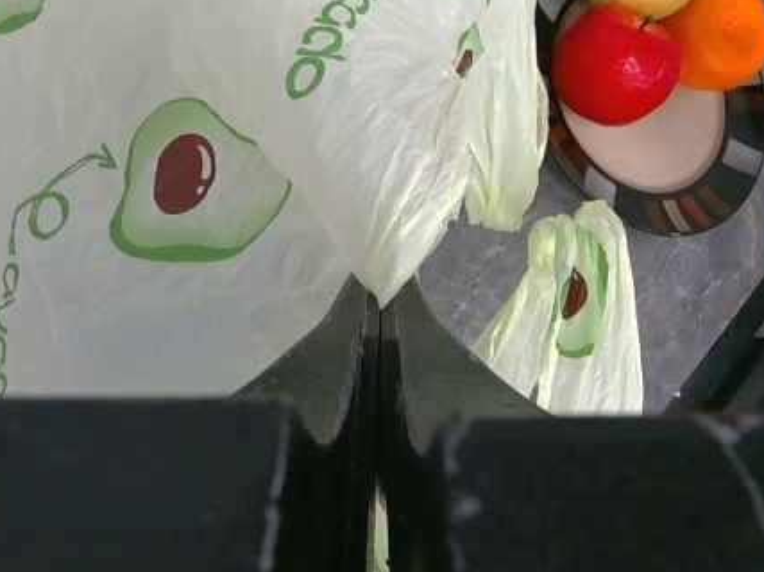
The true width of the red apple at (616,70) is 74 mm.
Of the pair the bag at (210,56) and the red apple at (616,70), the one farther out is the red apple.
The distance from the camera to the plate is 505 mm.
